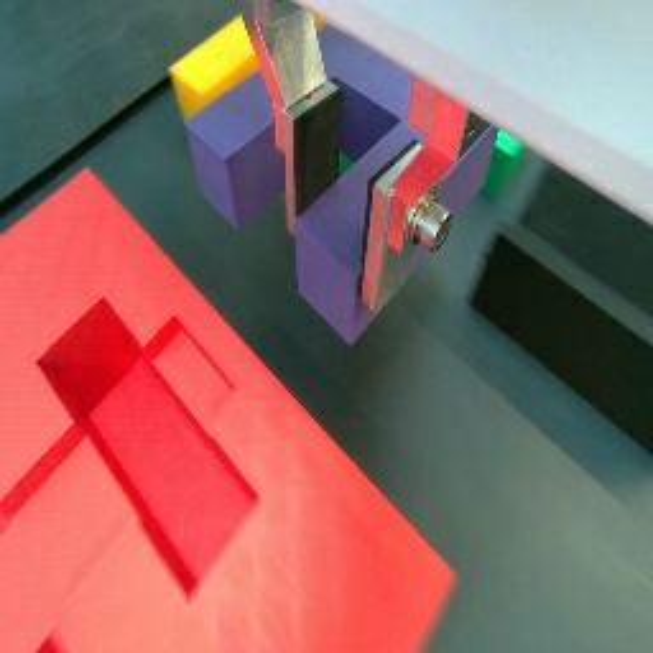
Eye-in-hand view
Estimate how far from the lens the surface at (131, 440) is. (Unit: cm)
Its depth is about 20.3 centimeters.
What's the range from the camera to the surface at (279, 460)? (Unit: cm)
That's 15.1 centimeters.
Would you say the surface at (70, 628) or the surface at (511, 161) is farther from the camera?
That would be the surface at (511, 161).
